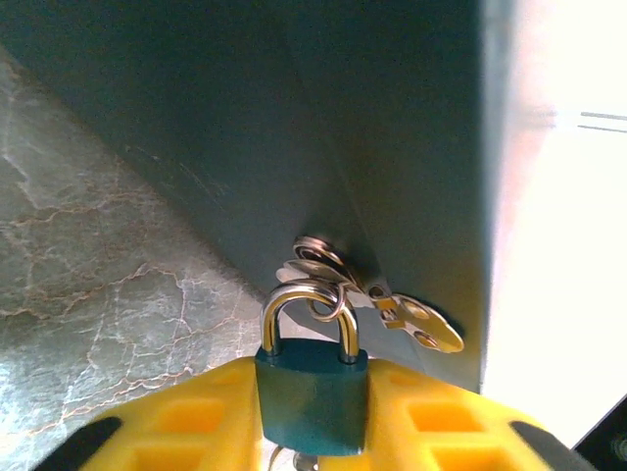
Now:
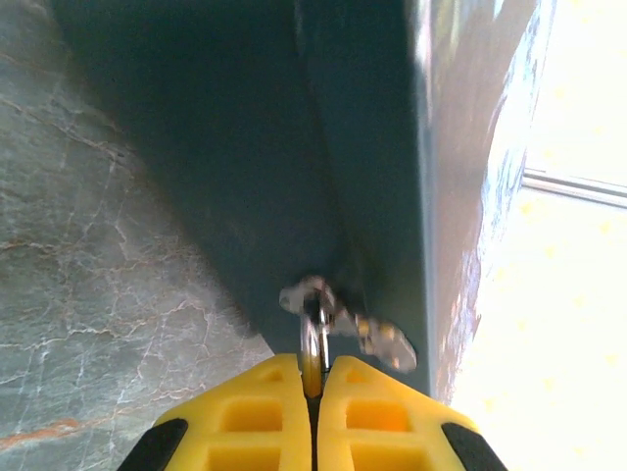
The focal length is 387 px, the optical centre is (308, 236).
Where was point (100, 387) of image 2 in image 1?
[31, 386]
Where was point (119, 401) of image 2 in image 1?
[66, 401]
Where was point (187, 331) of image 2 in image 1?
[155, 303]
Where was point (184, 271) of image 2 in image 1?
[136, 223]
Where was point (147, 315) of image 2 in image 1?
[88, 286]
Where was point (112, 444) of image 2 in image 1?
hidden
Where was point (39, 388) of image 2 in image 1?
out of view
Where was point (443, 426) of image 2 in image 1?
on the gripper
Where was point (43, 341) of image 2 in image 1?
out of view
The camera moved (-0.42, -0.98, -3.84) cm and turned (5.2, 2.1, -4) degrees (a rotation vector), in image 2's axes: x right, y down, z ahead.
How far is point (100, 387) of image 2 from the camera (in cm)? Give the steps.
Same point in image 1: (31, 386)
Lens distortion: small
With the camera's turn undone = (31, 386) rotated by (-5.2, -2.1, 4) degrees = (-14, 411)
Shift in x = -14 - 100 = -114 px
Pixels from centre = -14 - 308 = -322 px
Depth = (focal length * move right - pixels from centre * move ahead) / shift = (387 * (-0.42) - (-322) * (-3.84)) / (-114) = (-162.54 - 1236.48) / (-114) = -1399.02 / (-114) = 12.3 cm
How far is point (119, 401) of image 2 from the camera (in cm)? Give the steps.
Same point in image 1: (66, 401)
Lens distortion: small
With the camera's turn undone = (66, 401) rotated by (-5.2, -2.1, 4) degrees = (22, 430)
Shift in x = 22 - 119 = -97 px
Pixels from centre = 22 - 308 = -286 px
Depth = (focal length * move right - pixels from centre * move ahead) / shift = (387 * (-0.42) - (-286) * (-3.84)) / (-97) = (-162.54 - 1098.24) / (-97) = -1260.78 / (-97) = 13.0 cm
